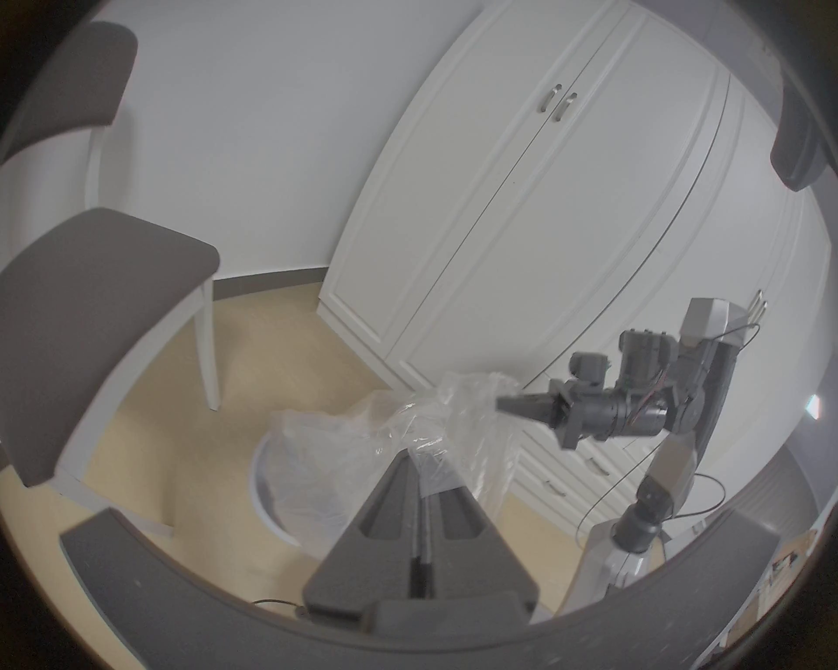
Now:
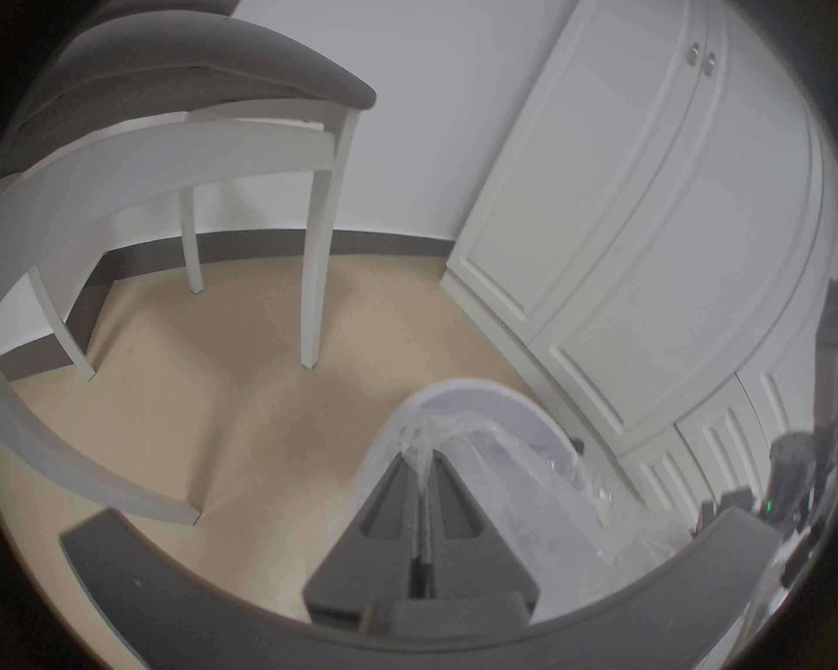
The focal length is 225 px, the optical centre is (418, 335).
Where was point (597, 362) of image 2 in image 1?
[434, 370]
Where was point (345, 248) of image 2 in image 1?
[230, 292]
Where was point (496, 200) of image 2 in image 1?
[351, 245]
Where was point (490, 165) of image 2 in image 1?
[357, 199]
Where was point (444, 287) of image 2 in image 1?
[320, 314]
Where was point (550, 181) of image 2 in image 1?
[390, 231]
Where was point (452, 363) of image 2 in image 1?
[325, 384]
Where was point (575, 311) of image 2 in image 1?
[412, 334]
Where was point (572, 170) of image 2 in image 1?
[406, 223]
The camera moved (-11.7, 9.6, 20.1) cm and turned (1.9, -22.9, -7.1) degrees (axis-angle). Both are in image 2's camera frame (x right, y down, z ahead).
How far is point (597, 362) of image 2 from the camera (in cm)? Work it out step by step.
In image 1: (434, 370)
Lens distortion: too large to triangulate
Depth by eye ≈ 45.6 cm
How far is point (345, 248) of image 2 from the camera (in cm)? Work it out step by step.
In image 1: (230, 292)
Lens distortion: too large to triangulate
Depth by eye ≈ 74.0 cm
